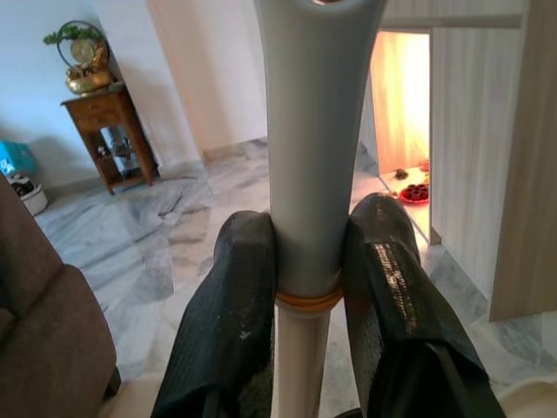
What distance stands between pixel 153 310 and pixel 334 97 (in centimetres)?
137.9

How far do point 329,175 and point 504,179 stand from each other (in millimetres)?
839

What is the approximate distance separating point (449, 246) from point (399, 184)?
59.5 centimetres

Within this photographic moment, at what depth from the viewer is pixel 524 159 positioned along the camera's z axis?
0.736 meters

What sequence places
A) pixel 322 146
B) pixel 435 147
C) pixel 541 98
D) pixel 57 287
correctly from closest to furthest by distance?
pixel 322 146 < pixel 541 98 < pixel 57 287 < pixel 435 147

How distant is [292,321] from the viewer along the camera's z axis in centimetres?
10.2

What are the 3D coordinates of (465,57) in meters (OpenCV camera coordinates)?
(0.431, -0.356, 0.832)

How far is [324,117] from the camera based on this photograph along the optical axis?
7.1 centimetres

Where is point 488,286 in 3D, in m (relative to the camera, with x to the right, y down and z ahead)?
(0.539, 0.204, 0.924)

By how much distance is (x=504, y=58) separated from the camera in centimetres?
69.4

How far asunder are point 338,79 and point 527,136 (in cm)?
81.1

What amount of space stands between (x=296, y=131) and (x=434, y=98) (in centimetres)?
109.2

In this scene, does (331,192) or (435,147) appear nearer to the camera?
(331,192)

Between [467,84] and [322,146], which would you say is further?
[467,84]

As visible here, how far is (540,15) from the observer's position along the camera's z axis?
59.7cm

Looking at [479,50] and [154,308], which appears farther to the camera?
[154,308]

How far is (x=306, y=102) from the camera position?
2.70 inches

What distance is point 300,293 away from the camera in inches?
3.74

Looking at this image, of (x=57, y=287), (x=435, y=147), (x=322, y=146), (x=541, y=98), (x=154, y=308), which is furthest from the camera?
(x=154, y=308)

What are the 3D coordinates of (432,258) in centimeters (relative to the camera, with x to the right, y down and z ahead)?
(52.0, 17.1, 122.2)

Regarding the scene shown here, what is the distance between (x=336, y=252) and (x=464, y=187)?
38.76 inches

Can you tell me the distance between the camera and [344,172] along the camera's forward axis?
0.082 metres

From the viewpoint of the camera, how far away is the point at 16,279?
0.770 metres
